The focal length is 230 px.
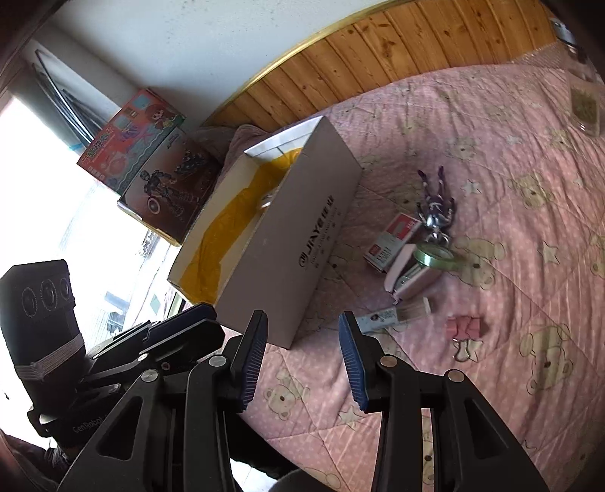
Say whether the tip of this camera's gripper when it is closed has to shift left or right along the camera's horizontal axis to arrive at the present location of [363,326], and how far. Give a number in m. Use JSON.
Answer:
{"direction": "right", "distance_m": 0.061}

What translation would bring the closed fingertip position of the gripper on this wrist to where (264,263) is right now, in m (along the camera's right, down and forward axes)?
(-0.040, -0.029, 0.107)

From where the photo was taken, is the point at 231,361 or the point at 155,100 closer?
the point at 231,361

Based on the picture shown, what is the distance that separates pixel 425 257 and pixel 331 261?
14.1cm

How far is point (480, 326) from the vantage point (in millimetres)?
154

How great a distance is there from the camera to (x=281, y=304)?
0.260m

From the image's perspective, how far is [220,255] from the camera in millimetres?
431

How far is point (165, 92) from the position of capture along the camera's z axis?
0.725 meters

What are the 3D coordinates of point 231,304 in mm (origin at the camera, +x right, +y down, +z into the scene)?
(-69, 46, 214)

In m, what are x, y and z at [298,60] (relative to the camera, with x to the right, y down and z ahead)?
(-0.013, -0.572, 0.500)

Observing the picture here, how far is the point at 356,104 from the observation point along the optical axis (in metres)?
0.523

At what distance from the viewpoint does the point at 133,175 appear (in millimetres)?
710

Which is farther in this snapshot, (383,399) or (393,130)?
(393,130)

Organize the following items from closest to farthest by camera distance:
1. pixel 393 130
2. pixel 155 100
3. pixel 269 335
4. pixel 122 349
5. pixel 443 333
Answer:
pixel 122 349 → pixel 443 333 → pixel 269 335 → pixel 393 130 → pixel 155 100

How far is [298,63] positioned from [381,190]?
1.717ft

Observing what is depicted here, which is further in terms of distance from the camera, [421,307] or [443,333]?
[421,307]

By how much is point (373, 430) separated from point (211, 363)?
182 millimetres

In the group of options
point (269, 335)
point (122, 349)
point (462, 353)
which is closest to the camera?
point (122, 349)

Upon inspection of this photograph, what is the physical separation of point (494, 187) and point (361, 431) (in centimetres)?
30.3

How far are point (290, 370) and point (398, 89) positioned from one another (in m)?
0.629

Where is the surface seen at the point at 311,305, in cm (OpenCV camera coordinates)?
(1.1, 6.2, 29.3)

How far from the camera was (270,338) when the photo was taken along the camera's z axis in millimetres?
252

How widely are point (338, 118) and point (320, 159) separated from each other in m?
0.354

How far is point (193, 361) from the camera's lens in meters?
0.107

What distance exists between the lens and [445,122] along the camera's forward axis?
0.958 ft

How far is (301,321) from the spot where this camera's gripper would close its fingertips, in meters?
0.166

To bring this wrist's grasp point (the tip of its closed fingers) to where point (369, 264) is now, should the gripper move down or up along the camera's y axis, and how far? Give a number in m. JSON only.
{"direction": "up", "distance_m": 0.027}
